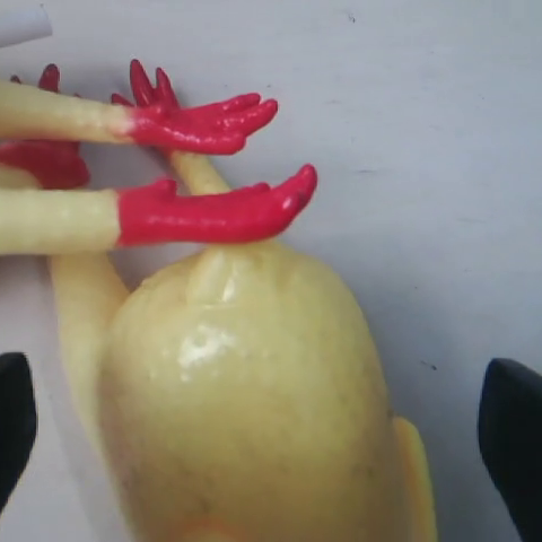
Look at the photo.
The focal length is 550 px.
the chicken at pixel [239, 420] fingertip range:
15 mm.
